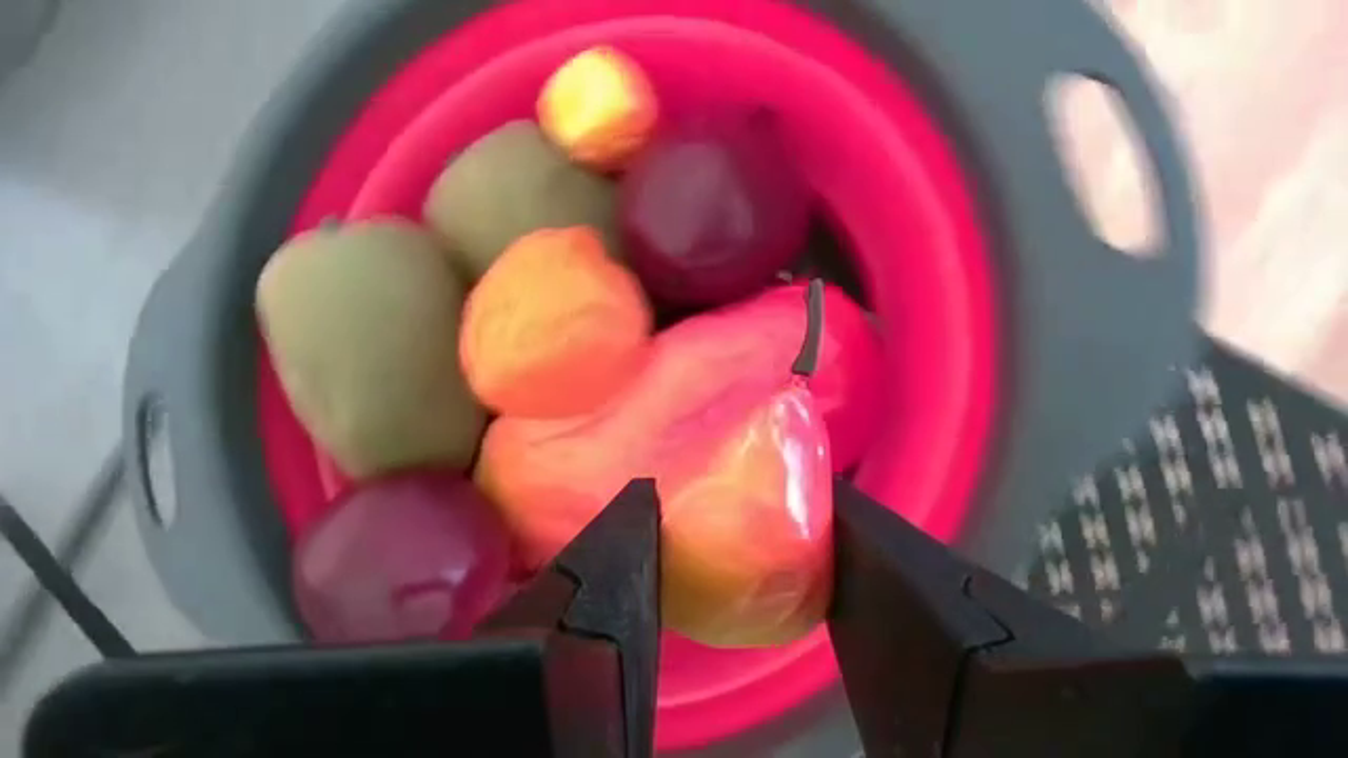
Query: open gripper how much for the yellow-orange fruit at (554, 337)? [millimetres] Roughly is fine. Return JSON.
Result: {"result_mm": 42}
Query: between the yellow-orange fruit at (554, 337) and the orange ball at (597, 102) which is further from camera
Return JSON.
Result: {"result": "orange ball"}
